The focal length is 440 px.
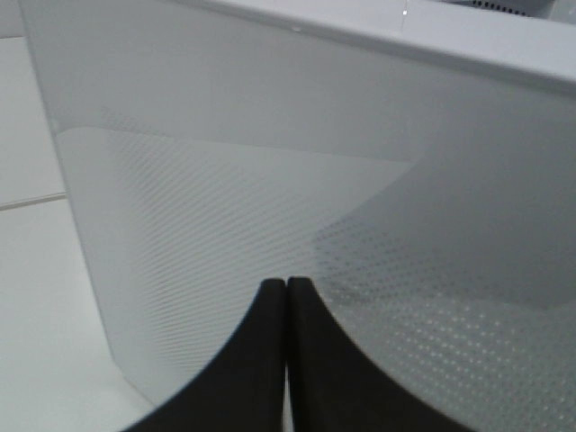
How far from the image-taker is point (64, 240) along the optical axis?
0.461 meters

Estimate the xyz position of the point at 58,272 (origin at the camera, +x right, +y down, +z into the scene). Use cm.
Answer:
(-21.4, 7.1, 42.1)

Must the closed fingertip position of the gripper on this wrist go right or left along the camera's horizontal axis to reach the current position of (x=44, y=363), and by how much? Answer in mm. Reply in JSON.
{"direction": "left", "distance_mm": 182}

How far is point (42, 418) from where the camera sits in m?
0.301

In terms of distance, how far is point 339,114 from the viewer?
0.110 m

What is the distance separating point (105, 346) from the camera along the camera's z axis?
34.8 centimetres

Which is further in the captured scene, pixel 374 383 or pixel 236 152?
pixel 236 152

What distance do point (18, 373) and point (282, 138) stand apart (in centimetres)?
31.9

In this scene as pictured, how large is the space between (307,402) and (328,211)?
65 millimetres

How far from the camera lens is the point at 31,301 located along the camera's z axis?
391 mm

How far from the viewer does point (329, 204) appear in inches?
4.89

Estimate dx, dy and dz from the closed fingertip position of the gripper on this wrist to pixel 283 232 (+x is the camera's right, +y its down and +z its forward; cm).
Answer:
(-0.1, -2.0, 2.1)

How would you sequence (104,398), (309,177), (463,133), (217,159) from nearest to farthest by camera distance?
(463,133), (309,177), (217,159), (104,398)

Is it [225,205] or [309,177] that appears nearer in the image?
[309,177]

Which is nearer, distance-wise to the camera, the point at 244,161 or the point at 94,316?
the point at 244,161

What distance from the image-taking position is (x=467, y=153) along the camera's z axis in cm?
9.4

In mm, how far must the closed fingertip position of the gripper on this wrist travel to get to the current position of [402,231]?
38

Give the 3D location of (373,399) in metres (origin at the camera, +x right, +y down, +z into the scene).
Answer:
(0.013, 0.030, 0.066)

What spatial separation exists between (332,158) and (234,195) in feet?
0.148

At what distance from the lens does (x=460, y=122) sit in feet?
0.305

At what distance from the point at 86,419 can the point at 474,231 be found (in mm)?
301

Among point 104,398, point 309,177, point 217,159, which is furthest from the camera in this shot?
point 104,398

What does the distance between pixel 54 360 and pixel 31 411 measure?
0.137ft

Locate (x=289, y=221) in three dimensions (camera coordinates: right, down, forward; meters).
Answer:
(0.001, 0.008, 0.138)

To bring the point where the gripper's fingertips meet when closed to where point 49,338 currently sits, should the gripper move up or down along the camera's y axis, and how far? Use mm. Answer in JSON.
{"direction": "down", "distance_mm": 81}

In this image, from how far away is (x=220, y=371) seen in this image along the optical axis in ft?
0.246
